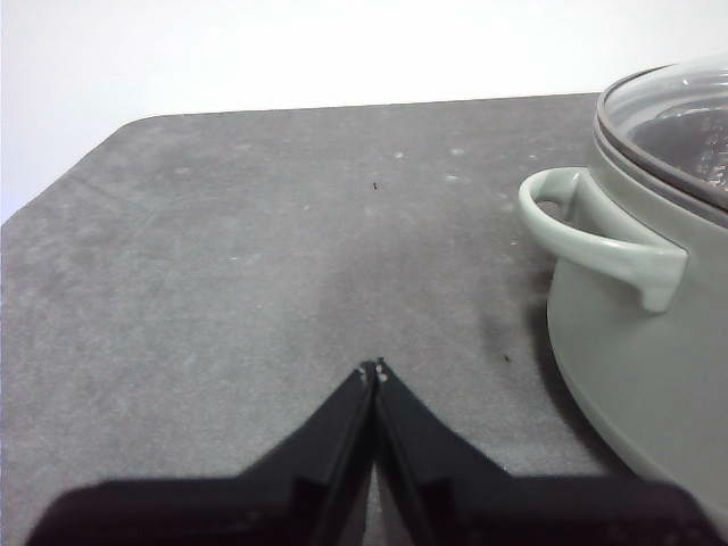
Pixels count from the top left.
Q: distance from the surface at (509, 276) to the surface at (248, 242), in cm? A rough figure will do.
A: 21 centimeters
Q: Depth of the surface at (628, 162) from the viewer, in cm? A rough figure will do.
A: 19 centimeters
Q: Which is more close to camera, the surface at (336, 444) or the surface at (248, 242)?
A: the surface at (336, 444)
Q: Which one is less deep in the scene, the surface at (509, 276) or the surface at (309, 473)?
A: the surface at (309, 473)
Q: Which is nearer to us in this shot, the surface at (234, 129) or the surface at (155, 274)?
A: the surface at (155, 274)
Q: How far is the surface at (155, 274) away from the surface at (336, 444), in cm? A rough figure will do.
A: 34 centimeters
